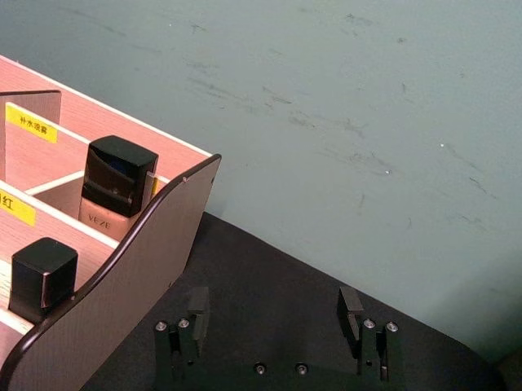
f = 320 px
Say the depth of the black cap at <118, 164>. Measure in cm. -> 19.8 cm.
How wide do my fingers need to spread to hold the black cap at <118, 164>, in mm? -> 38 mm.
